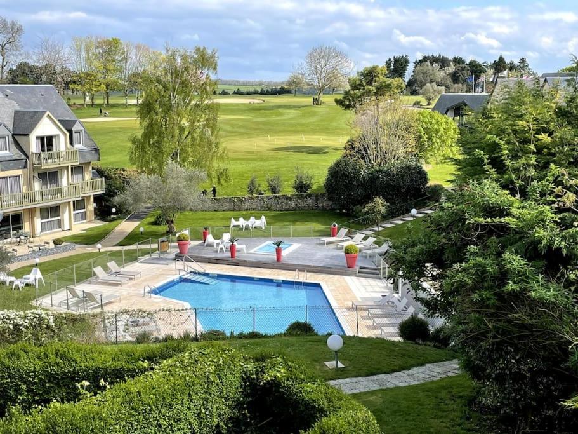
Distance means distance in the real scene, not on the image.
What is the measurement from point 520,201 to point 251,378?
22.2ft

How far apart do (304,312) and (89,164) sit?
2546cm

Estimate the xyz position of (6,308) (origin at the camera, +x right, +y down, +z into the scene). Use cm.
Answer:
(-1036, 334, 2248)

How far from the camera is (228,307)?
25.2m

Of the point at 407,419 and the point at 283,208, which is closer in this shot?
the point at 407,419

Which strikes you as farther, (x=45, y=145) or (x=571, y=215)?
(x=45, y=145)

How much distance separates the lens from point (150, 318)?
68.1 ft

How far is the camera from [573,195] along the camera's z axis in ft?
40.4

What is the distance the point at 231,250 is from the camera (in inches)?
1218

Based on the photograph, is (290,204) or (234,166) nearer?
(290,204)

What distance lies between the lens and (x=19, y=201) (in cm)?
3656

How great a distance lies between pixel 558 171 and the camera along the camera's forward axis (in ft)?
44.1

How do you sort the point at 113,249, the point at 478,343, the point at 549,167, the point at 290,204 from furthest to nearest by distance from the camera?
the point at 290,204 → the point at 113,249 → the point at 549,167 → the point at 478,343

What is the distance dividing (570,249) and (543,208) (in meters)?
0.93

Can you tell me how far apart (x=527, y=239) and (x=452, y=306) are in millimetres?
2958

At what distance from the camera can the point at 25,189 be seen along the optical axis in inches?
1489

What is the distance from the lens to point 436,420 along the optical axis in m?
13.0

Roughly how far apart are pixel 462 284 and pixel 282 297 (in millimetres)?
15068

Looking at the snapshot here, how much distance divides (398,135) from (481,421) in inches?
1221

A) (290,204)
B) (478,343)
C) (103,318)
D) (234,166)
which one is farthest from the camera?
(234,166)

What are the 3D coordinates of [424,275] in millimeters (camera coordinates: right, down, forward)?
(3272, 1413, 14875)

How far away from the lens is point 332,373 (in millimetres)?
16391

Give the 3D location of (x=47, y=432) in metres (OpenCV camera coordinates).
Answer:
(-3.93, 3.49, 9.98)
